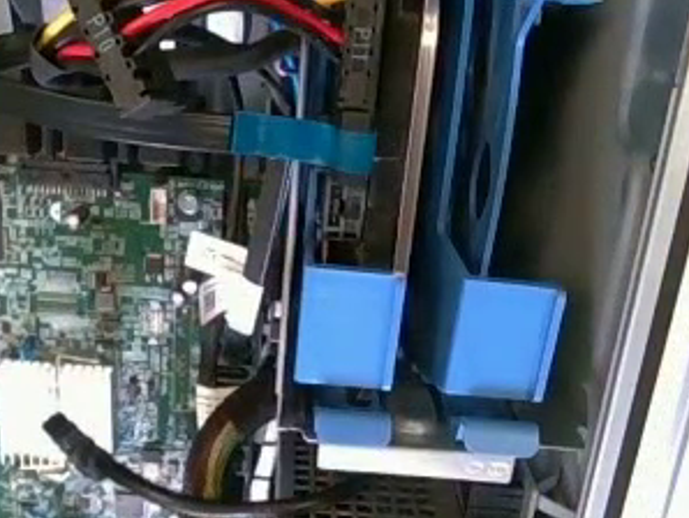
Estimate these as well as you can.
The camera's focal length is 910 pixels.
Of the two, the surface at 345,75 and the surface at 415,396, which one is farther back?
A. the surface at 345,75
B. the surface at 415,396
B
Does the surface at 116,373 appear deeper in the image than the surface at 241,468?
A. Yes
B. No
A
is the camera less than 7 centimeters away from the surface at 24,95
A. Yes
B. No
B
What is the depth value of the surface at 17,285?
A. 16 centimeters
B. 33 centimeters
B
What depth does the camera see the surface at 306,160 at?
A. 9 centimeters
B. 17 centimeters
B
